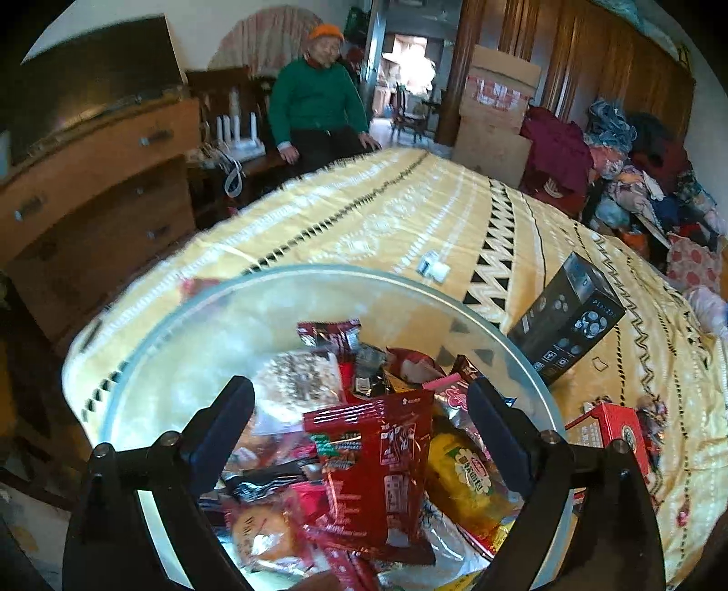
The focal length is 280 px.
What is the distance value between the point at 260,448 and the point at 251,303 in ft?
0.44

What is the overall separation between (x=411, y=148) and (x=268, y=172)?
2.211ft

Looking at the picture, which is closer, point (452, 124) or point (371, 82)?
point (452, 124)

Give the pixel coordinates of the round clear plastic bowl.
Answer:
(204, 348)

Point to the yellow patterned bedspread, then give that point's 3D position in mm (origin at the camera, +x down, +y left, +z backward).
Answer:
[387, 218], at (-187, -54, -601)

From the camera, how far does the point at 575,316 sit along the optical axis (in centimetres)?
26.9

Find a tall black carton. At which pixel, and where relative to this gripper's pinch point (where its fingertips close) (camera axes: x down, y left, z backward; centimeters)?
(567,318), offset (-1.5, -25.3, -14.9)

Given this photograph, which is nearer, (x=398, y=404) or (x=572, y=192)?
(x=398, y=404)

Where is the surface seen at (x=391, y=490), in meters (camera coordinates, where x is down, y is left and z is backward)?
(0.104, -0.016, -0.130)

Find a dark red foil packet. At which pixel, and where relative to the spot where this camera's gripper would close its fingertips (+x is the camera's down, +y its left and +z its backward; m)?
[378, 473], offset (0.062, -0.009, -0.007)

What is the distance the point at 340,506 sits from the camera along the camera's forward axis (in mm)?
125

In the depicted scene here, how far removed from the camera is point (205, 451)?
6.3 cm

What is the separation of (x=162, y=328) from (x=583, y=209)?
1.93 m

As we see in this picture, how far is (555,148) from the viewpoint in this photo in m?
1.09

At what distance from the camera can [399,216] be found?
2.037ft

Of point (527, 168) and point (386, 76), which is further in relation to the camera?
point (386, 76)

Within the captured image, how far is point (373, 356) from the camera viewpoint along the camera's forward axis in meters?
0.24

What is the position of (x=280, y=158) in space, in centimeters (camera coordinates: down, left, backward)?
(-72.9, 41.6, -124.0)

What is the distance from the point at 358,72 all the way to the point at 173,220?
170.0cm

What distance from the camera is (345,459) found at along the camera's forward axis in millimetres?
145

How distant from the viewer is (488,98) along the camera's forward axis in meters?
1.17
